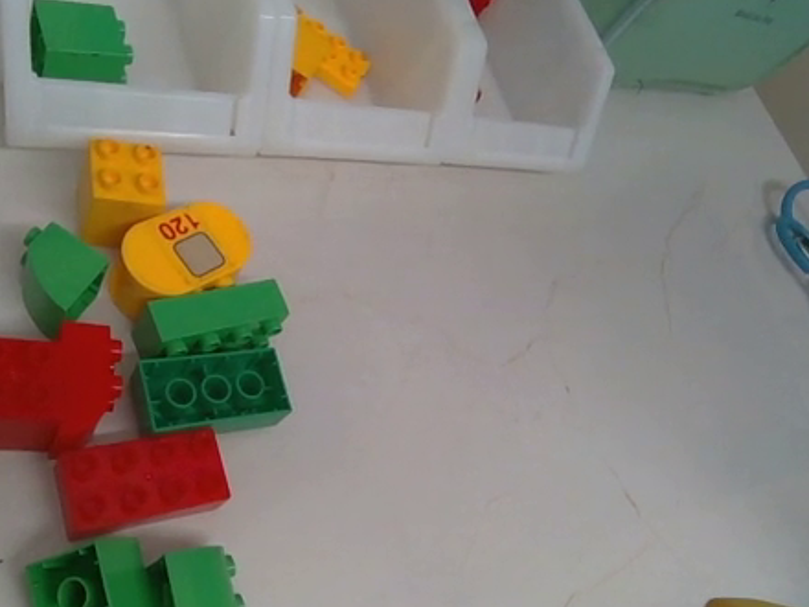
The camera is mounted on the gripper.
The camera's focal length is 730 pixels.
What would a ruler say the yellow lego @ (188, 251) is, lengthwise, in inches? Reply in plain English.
2.6 inches or so.

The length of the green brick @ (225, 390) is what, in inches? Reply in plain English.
2.6 inches, roughly.

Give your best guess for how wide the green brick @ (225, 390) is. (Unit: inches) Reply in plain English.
Approximately 1.3 inches.

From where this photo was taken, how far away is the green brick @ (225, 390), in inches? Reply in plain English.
That's 12.4 inches.

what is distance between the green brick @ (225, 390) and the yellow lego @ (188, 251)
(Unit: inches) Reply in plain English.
roughly 2.5 inches

